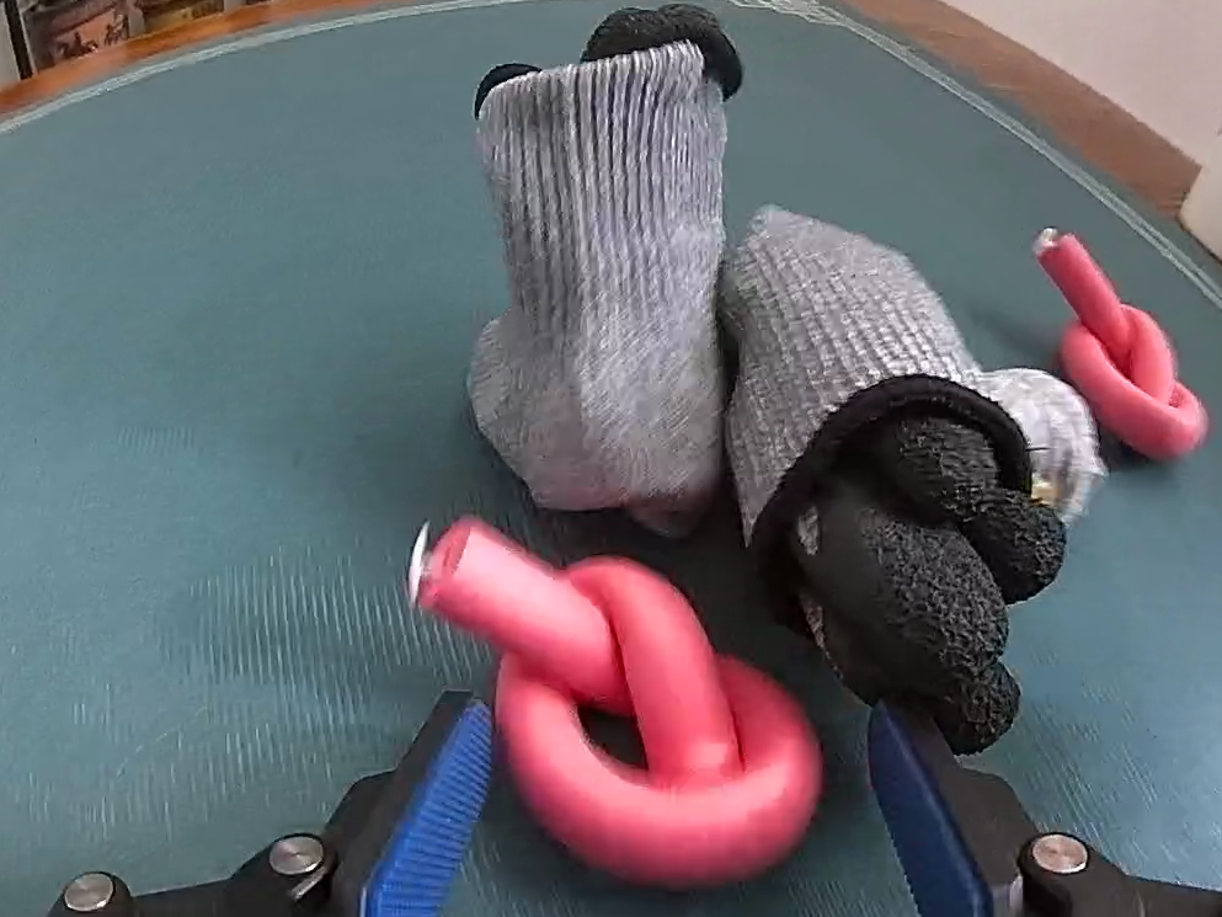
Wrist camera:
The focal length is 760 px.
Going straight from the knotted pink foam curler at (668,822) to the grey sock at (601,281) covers nine centimetres.
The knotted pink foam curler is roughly four centimetres across.
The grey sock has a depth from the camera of thirteen centimetres.
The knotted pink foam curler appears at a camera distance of ten centimetres.
